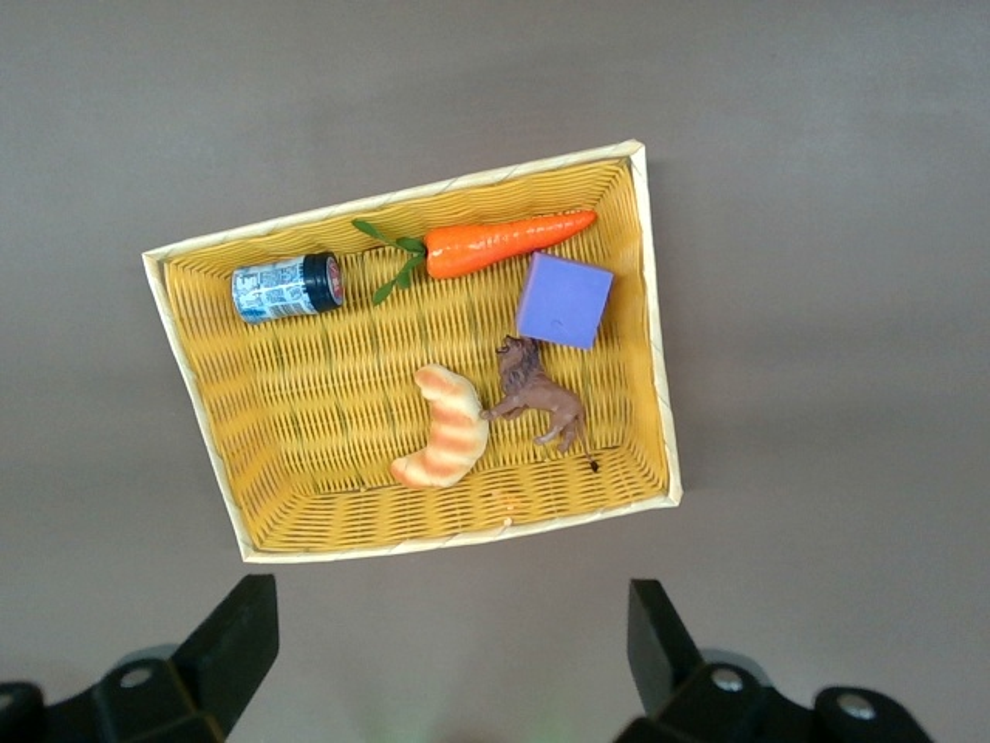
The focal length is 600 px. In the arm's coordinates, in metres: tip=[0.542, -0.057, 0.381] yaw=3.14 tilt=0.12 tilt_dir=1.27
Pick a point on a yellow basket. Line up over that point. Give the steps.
Yellow basket: at (658, 389)
Spot straight below the gripper: (496, 348)
Gap right in the image ≈ 0.123 m
Gap up in the image ≈ -0.021 m
Image right, in the arm's axes = (cos(yaw), sin(yaw)) = (cos(3.14), sin(3.14)) = (-1.000, 0.002)
Image up, in the arm's axes = (-sin(yaw), cos(yaw)) = (-0.002, -1.000)
Move = gap right × image right + gap up × image up = 0.123 × (-1.000, 0.002) + (-0.021) × (-0.002, -1.000) = (-0.123, 0.021) m
New position = tip + move = (0.542, -0.057) + (-0.123, 0.021) = (0.419, -0.036) m
Distance to move = √((-0.123)² + 0.021²) = 0.125 m
Lined up before moving (within 0.02 m)? 0.125 ≥ 0.02, so no
